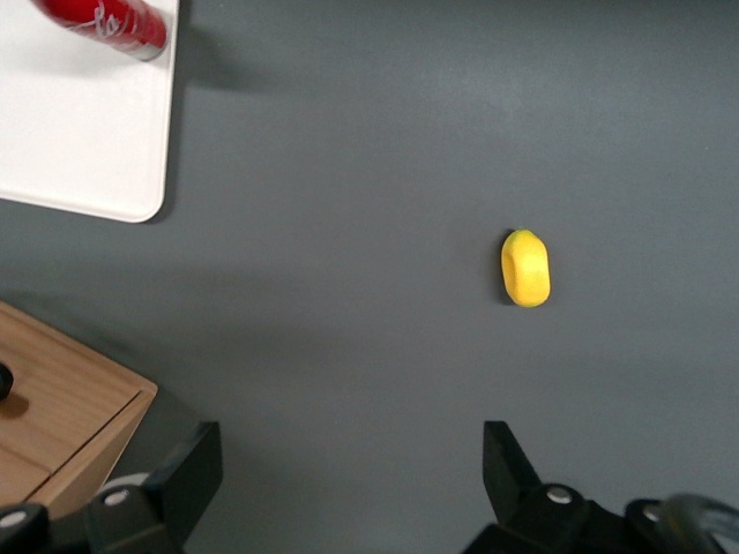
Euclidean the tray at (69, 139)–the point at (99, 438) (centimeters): 30
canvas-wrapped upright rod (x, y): no canvas-wrapped upright rod in this image
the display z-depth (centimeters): display not visible
